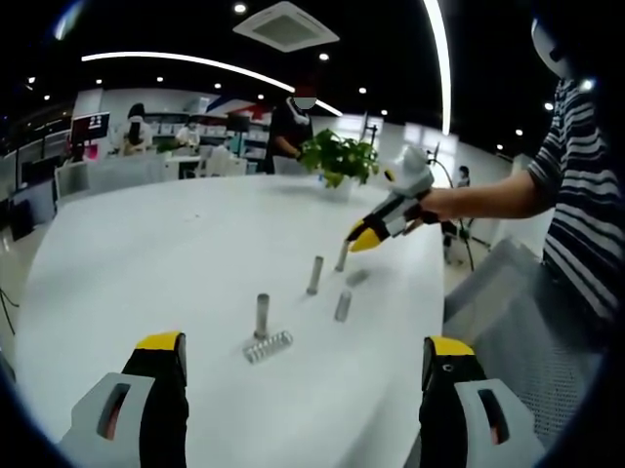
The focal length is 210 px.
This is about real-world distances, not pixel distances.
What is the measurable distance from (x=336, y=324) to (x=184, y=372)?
0.200 meters

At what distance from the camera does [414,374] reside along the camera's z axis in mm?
175

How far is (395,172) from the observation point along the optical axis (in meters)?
0.287

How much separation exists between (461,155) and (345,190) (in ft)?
14.039

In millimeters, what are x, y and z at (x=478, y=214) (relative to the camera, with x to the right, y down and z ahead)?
(292, -47, 272)

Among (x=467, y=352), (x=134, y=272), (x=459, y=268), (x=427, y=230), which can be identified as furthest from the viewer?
(x=459, y=268)

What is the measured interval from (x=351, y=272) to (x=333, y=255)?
0.063 m

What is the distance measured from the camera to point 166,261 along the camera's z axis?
0.287m

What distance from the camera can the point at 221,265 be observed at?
0.315m

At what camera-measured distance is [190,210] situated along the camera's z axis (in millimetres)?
533

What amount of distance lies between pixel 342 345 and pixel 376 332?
54mm

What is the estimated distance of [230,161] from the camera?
270.9cm

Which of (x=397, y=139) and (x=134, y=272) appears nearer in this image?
(x=134, y=272)

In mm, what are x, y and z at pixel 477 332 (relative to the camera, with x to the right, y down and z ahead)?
(257, 141, 218)

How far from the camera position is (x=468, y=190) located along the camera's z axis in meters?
0.270

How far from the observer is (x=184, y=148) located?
8.638 feet

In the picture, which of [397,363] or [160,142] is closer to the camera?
[397,363]

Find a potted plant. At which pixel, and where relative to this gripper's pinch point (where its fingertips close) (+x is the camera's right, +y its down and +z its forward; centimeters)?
(337, 157), offset (11.8, -44.2, 76.6)
